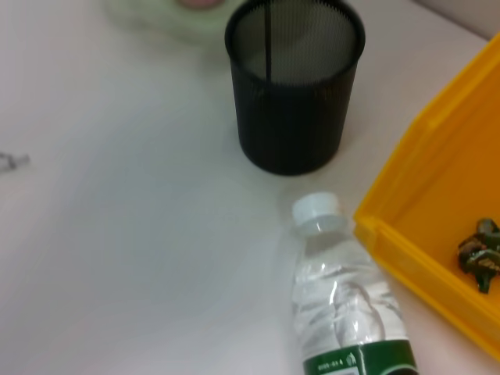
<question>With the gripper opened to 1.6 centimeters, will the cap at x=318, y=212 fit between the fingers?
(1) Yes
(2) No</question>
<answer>(2) No</answer>
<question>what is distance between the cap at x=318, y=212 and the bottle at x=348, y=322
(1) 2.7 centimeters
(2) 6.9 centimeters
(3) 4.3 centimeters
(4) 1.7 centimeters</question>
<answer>(2) 6.9 centimeters</answer>
